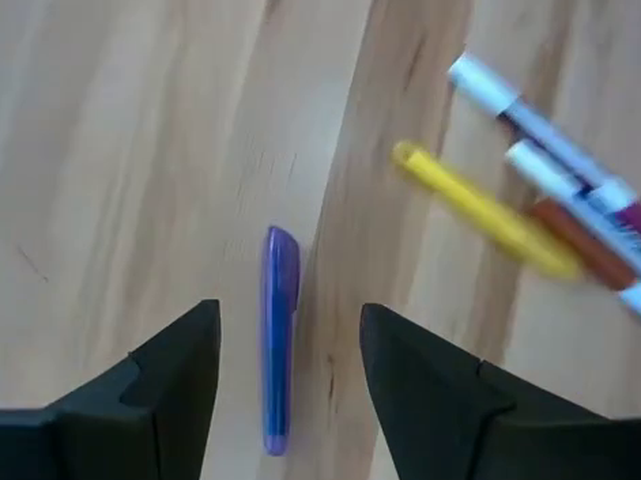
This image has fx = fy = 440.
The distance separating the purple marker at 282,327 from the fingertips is 60 millimeters.
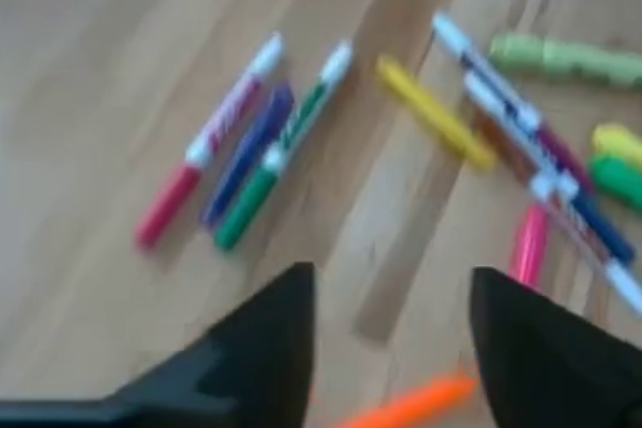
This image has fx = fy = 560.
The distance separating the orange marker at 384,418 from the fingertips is 163 millimeters.
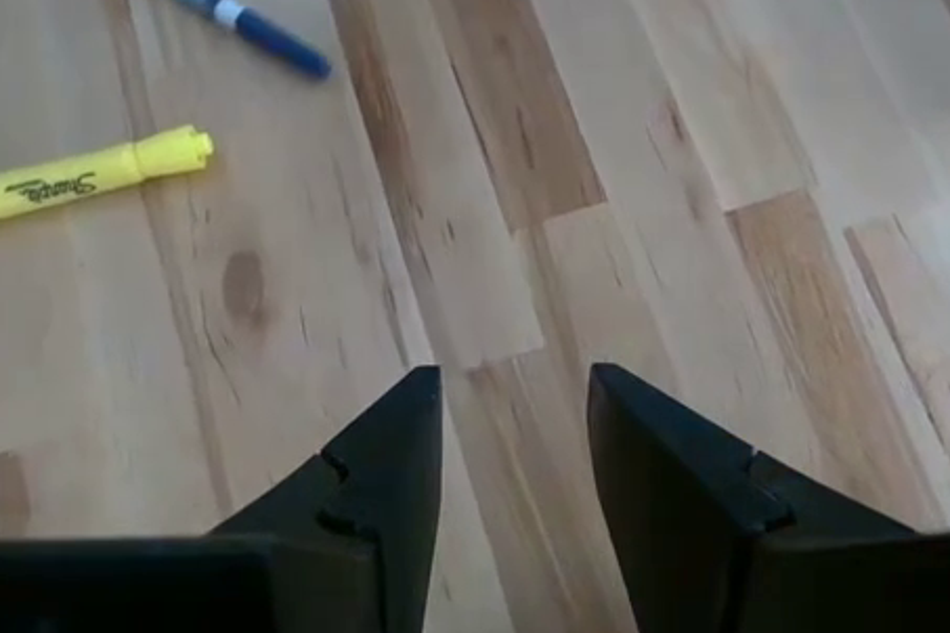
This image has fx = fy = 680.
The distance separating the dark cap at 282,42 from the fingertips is 239 millimeters.
